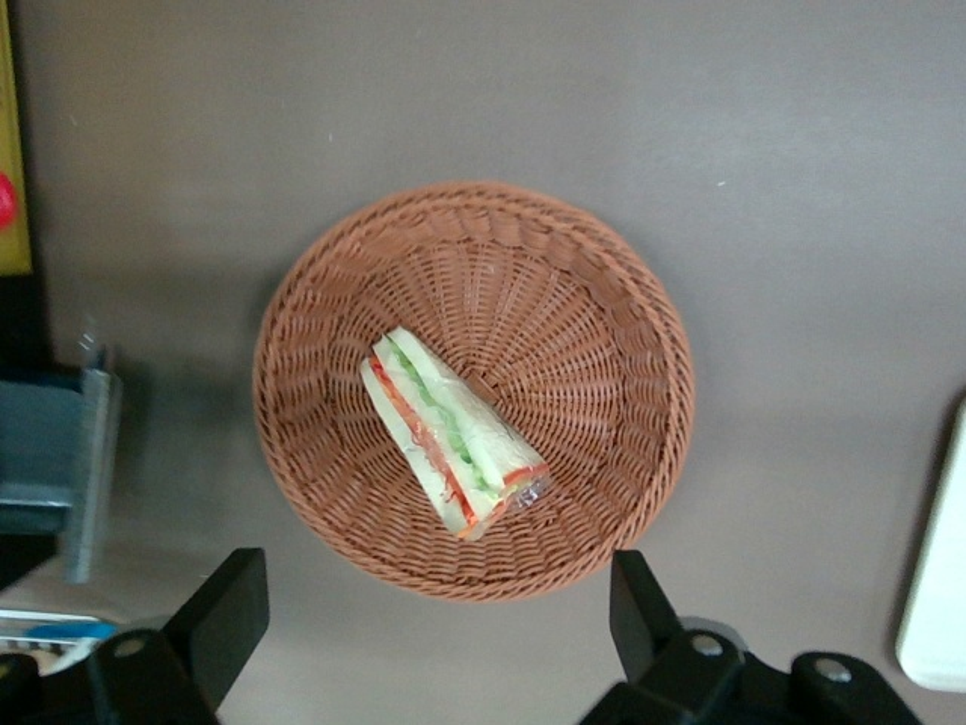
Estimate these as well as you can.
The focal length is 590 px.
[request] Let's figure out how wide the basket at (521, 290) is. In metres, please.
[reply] 0.290 meters
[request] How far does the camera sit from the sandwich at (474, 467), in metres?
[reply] 0.342 meters
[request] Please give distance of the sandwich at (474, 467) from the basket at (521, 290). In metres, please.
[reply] 0.135 meters
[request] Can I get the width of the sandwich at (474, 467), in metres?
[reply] 0.063 meters
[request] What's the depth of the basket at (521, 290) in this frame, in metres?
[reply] 0.410 meters
